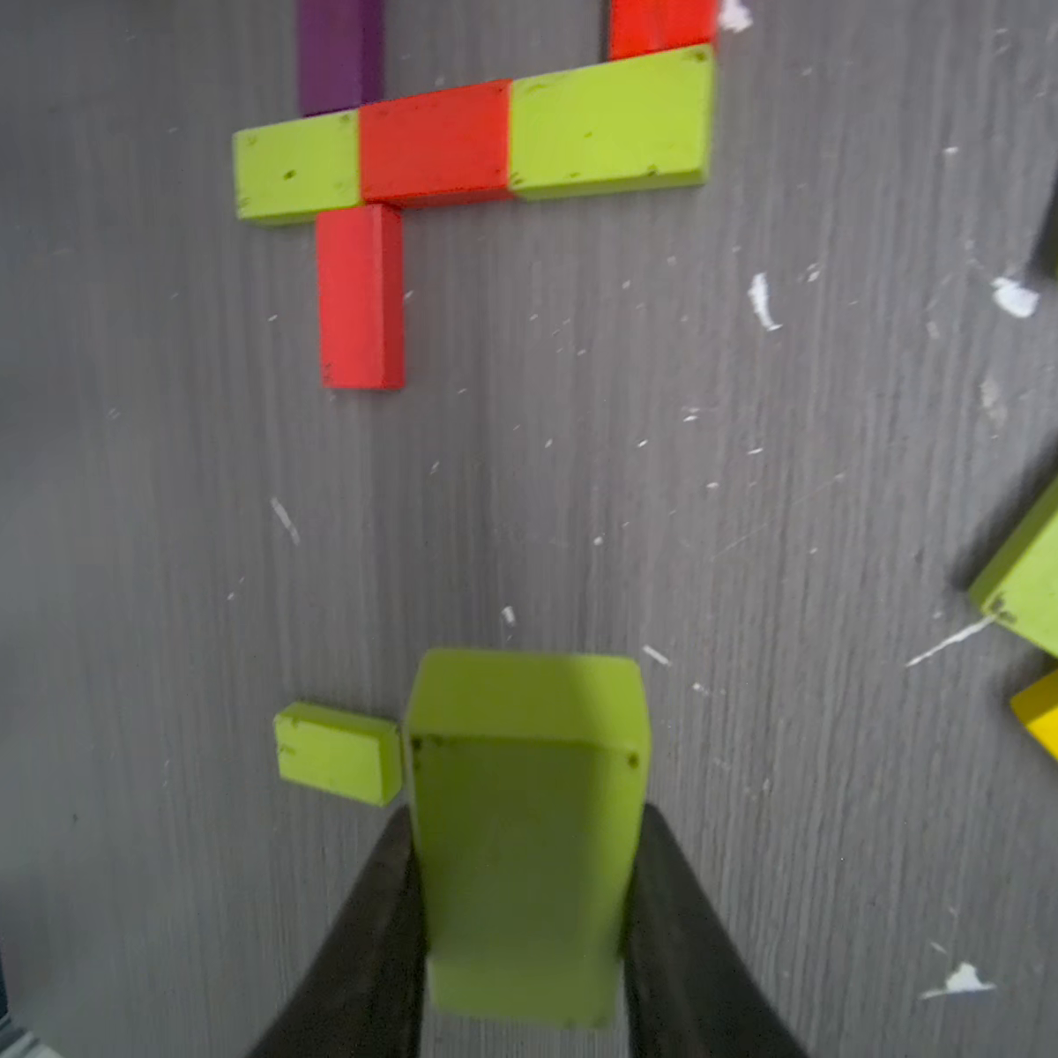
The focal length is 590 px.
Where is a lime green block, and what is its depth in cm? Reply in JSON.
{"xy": [531, 733], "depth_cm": 7.1}
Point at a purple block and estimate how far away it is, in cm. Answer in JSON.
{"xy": [354, 82], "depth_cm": 20.5}
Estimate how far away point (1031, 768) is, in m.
0.166
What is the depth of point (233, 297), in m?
0.262
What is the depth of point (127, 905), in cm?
38.9
